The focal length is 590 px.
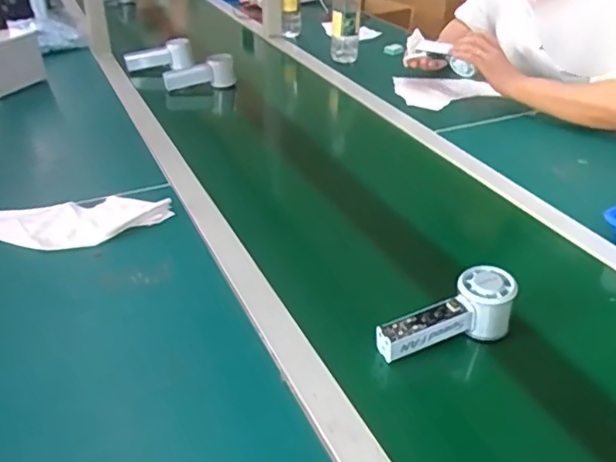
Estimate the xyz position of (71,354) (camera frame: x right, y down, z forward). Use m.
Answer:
(-0.234, 0.123, 0.584)

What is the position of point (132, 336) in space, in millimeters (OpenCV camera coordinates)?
(-181, 109, 607)

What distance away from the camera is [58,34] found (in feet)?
4.282

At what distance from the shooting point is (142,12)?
1.924 metres

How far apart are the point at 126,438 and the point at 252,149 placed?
4.824 ft

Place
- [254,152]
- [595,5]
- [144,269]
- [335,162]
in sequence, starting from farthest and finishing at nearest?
[254,152] > [335,162] > [595,5] > [144,269]

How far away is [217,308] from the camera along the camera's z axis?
2.095 ft

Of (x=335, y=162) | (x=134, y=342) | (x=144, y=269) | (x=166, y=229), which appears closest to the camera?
(x=134, y=342)

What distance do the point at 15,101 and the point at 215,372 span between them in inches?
31.72

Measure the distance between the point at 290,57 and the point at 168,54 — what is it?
42.4 centimetres

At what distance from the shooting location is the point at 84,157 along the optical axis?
1119 mm

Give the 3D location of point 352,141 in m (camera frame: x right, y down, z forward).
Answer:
(0.121, -0.246, 1.614)

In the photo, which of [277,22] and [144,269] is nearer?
[144,269]

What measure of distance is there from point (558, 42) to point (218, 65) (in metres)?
0.692

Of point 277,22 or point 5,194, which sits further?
point 277,22

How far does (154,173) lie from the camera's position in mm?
1135

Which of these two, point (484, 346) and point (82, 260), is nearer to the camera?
point (484, 346)

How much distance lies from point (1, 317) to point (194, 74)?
0.723 metres

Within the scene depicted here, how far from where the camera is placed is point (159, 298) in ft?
2.152

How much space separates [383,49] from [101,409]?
1.188 meters

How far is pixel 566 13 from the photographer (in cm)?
116.5

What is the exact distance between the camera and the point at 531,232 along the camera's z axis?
1350mm

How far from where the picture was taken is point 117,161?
1.126 meters
